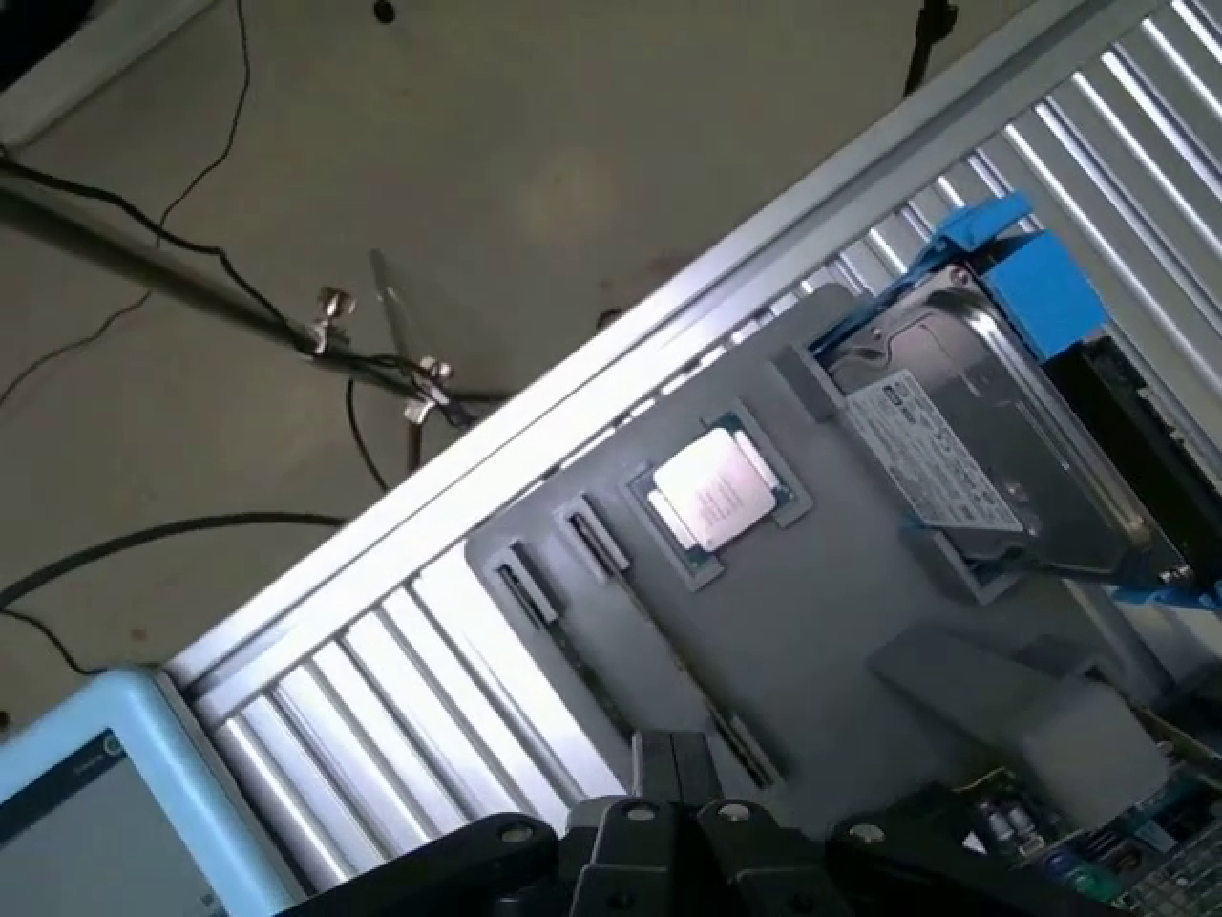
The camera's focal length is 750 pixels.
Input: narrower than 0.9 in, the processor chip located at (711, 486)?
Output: no
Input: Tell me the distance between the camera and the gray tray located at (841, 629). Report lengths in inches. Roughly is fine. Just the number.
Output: 13
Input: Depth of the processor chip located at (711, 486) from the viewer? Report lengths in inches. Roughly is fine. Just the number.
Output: 12
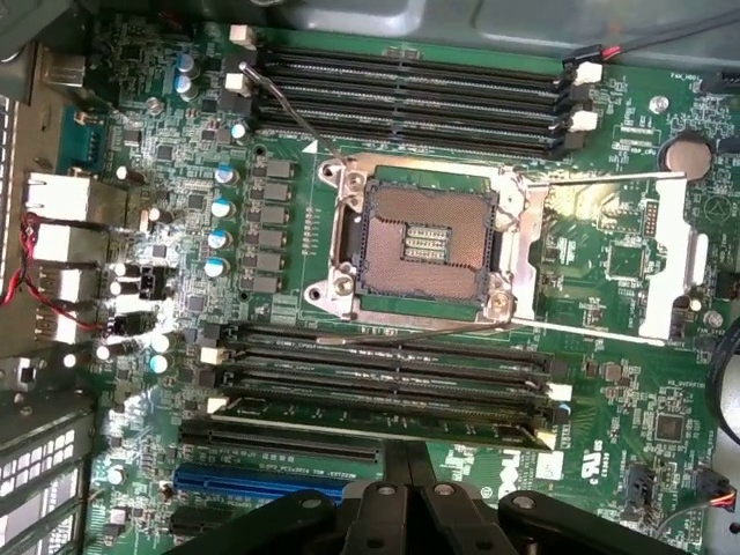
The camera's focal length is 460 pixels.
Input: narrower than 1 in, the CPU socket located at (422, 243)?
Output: no
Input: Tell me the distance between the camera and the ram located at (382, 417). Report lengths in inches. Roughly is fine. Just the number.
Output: 8
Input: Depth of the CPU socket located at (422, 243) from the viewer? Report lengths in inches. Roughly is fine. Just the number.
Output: 8
